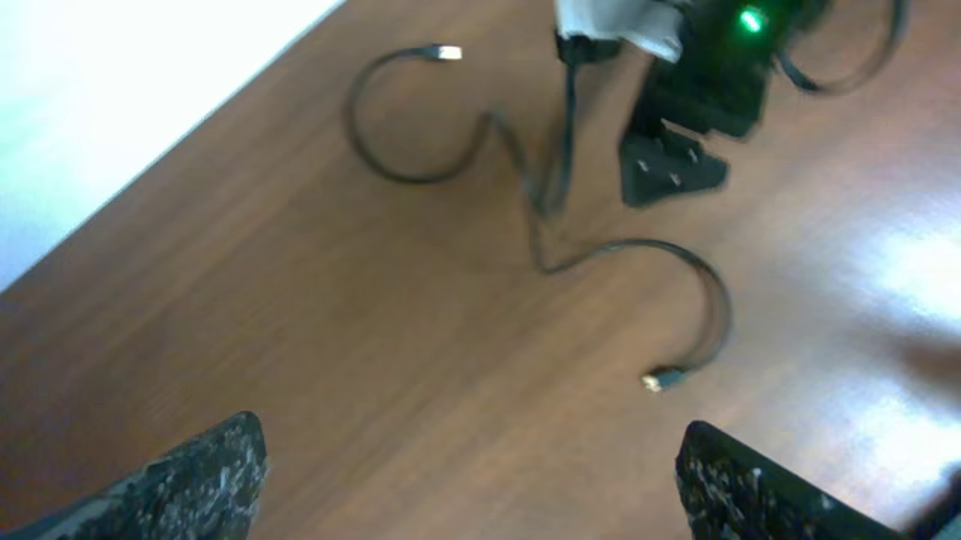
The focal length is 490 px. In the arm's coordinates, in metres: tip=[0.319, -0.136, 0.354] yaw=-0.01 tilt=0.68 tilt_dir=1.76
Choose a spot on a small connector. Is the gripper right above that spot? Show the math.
Small connector: pixel (662, 377)
Going straight down, the gripper lands at: (542, 390)
Error right in the image ≈ 0.107 m
Error up in the image ≈ 0.012 m
Image right, in the arm's axes = (cos(yaw), sin(yaw)) = (cos(-0.01), sin(-0.01)) = (1.000, -0.010)
Image up, in the arm's axes = (-sin(yaw), cos(yaw)) = (0.010, 1.000)
Move = error right × image right + error up × image up = 0.107 × (1.000, -0.010) + 0.012 × (0.010, 1.000) = (0.107, 0.011) m
Target = tip + move = (0.319, -0.136) + (0.107, 0.011) = (0.426, -0.125) m
Length of the move = √(0.107² + 0.011²) = 0.108 m
Lined up (within 0.02 m)? 0.108 ≥ 0.02, so no
